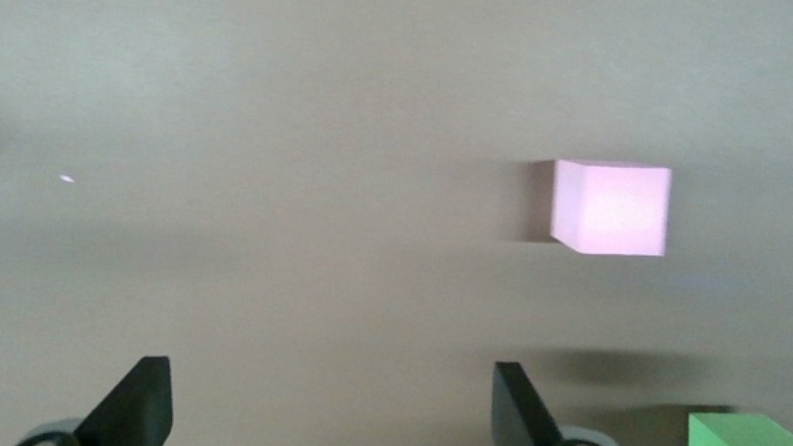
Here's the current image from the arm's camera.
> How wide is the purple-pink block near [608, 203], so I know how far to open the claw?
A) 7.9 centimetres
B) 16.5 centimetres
A) 7.9 centimetres
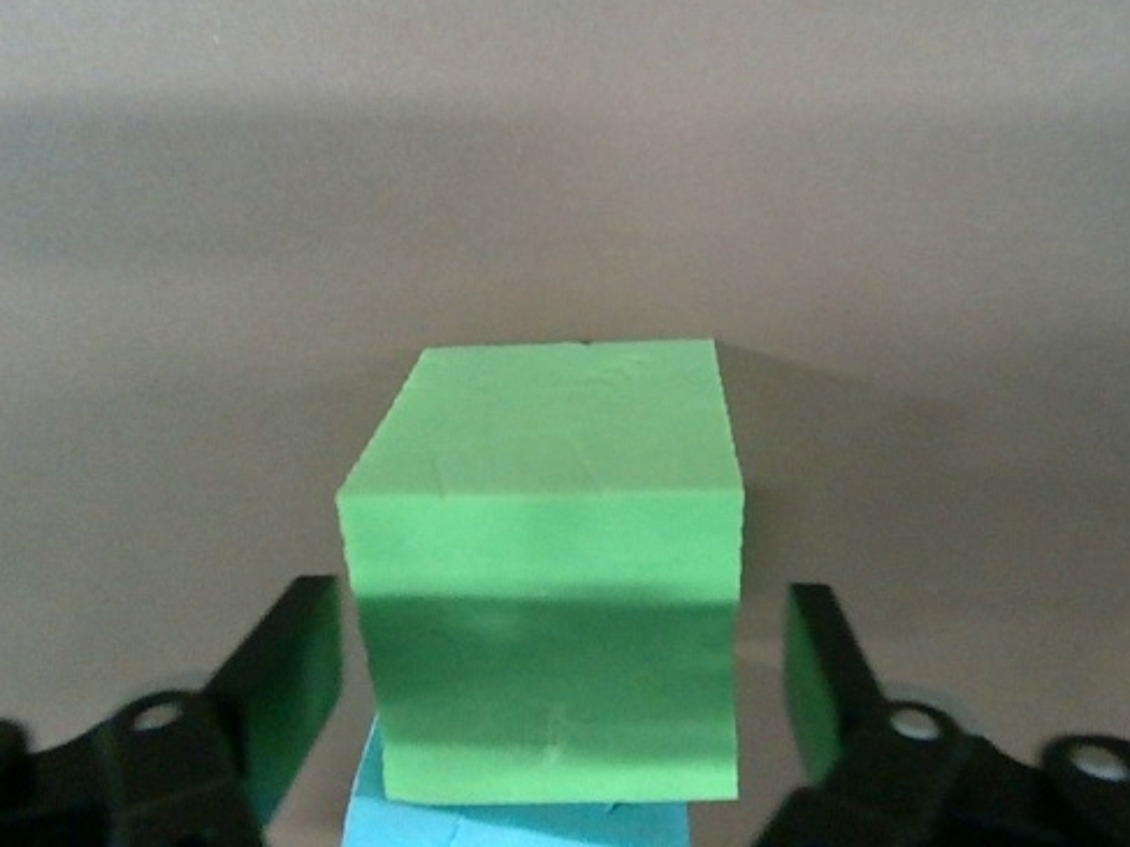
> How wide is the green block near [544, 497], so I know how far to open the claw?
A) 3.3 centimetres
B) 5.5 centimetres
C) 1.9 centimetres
B) 5.5 centimetres
